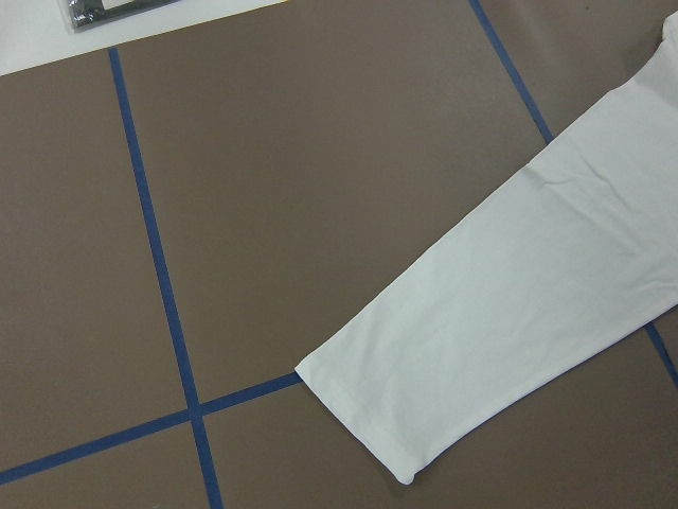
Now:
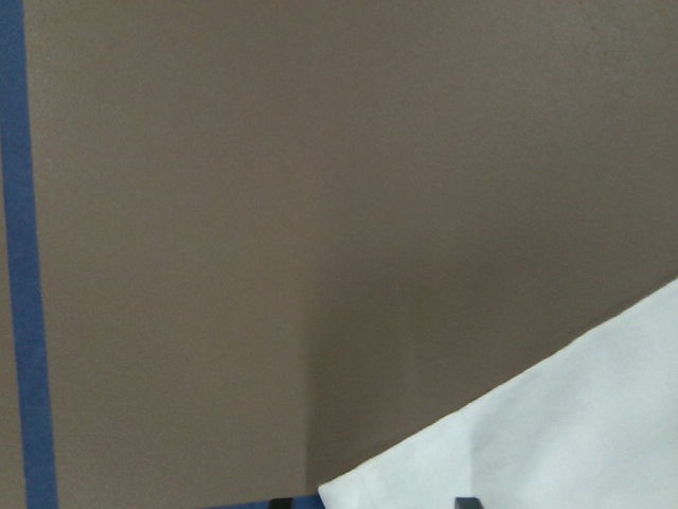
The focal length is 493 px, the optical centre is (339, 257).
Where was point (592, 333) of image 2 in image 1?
[386, 289]
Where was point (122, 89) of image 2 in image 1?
[195, 242]
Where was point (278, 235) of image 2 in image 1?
[261, 280]
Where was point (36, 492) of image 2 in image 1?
[187, 393]
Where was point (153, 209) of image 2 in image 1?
[213, 281]
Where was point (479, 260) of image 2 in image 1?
[338, 272]
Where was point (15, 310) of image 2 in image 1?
[169, 328]
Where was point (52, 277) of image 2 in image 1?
[181, 313]
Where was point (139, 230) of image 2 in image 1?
[210, 290]
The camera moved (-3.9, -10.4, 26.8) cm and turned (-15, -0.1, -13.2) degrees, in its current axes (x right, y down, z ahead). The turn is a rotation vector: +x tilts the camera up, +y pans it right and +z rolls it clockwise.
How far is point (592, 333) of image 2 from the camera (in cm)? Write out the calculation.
Match in image 1: (386, 289)
Lens distortion: small
With the camera's turn undone = (386, 289) rotated by (15, 0.1, 13.2) degrees = (394, 170)
Shift in x = 394 − 592 = -198 px
Pixels from centre = 394 − 339 = 55 px
Depth = (focal length × move right − pixels from centre × move ahead) / shift = (493 × (-3.9) − 55 × 26.8) / (-198) = (-1922.7 − 1474) / (-198) = -3396.7 / (-198) = 17.2 cm
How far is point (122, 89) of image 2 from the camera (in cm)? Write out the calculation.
Match in image 1: (195, 242)
Lens distortion: small
With the camera's turn undone = (195, 242) rotated by (15, 0.1, 13.2) degrees = (211, 75)
Shift in x = 211 − 122 = 89 px
Pixels from centre = 211 − 339 = -128 px
Depth = (focal length × move right − pixels from centre × move ahead) / shift = (493 × (-3.9) − (-128) × 26.8) / 89 = (-1922.7 − (-3430.4)) / 89 = 1507.7 / 89 = 16.9 cm
